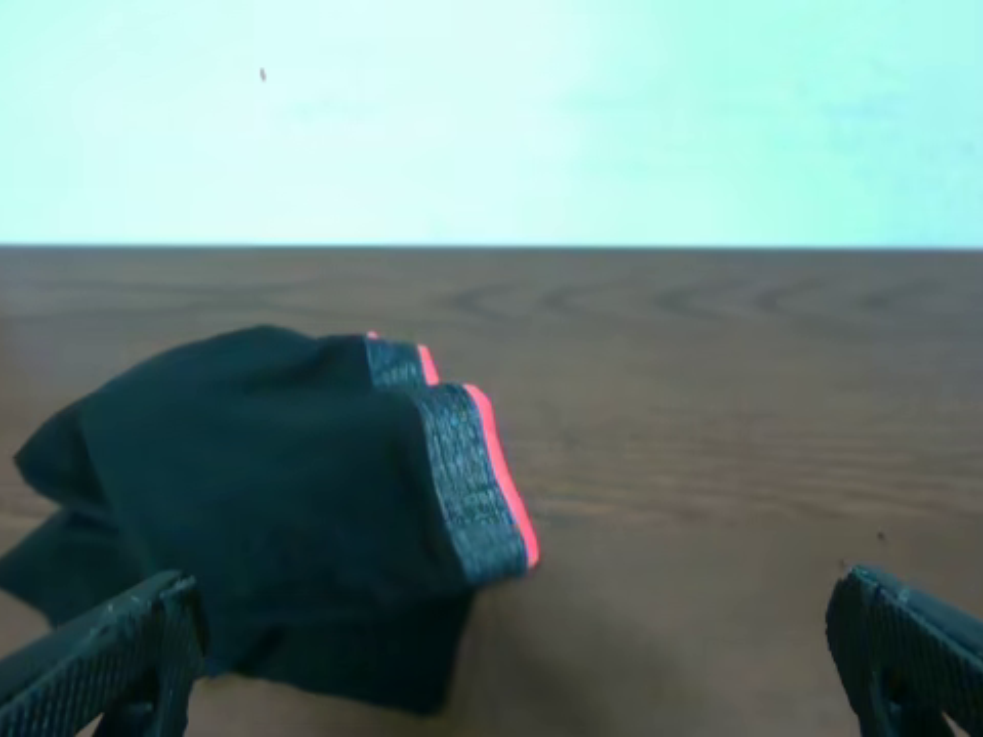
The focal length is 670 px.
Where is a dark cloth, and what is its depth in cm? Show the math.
Location: (273, 467)
Edges: (22, 452), (535, 551)
Size in the image = sqrt((535 - 22)**2 + (551 - 452)**2) = 522 px
Real size ~ 25.0 cm
Distance from the camera = focal length * real size / size in the image = 670 * 25.0 / 522 = 32.1 cm
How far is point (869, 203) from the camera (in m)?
0.680
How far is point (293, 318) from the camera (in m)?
0.586
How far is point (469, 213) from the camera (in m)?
0.676
